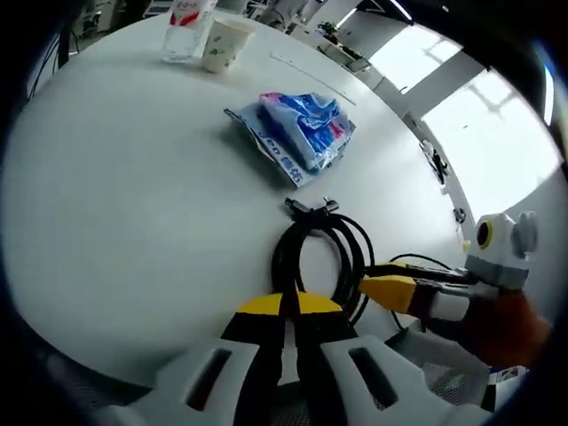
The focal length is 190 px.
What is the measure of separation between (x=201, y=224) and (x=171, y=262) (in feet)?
0.121

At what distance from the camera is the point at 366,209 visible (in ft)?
0.829

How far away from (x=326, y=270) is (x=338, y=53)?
375.0cm

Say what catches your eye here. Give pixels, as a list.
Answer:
- coiled black cable [286, 260]
- water bottle [186, 27]
- paper cup [222, 44]

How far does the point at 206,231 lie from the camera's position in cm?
12.7

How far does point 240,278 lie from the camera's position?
0.127 m

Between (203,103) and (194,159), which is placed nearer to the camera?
(194,159)

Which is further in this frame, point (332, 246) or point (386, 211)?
point (386, 211)

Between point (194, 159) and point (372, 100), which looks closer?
point (194, 159)

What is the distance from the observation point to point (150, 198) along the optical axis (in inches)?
4.38

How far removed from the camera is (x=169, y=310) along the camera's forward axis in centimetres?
9.1

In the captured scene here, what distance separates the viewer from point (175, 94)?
6.14 inches

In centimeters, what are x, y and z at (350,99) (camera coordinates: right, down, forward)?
(18.3, -33.6, 47.3)

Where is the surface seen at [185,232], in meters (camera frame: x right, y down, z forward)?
(-0.074, 0.016, 0.119)

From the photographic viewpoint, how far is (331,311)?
0.258 ft

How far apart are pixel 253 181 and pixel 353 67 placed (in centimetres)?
339.4

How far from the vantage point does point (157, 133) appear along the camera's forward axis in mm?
131

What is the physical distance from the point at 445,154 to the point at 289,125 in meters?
2.627
